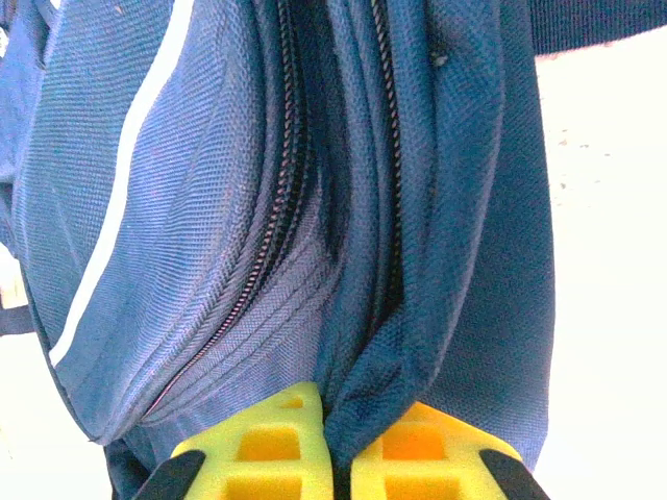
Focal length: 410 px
Question: How far is pixel (401, 58) away from pixel (646, 78) in cm? Roughly is fine.
Answer: Around 10 cm.

Question: the depth at pixel (401, 58) in cm? Roughly is fine.
Answer: Roughly 8 cm.

Question: Distance of pixel (641, 230) from the lens in cm? Roughly is fine.
Answer: That's 13 cm.

Question: Distance, pixel (641, 230) to pixel (491, 139) in cm? Roughly is fine.
Answer: Looks like 9 cm.

Question: I'm trying to figure out how much farther back pixel (597, 261) is than pixel (491, 139). Any idea in cm? Roughly is fine.
Answer: That's about 7 cm.

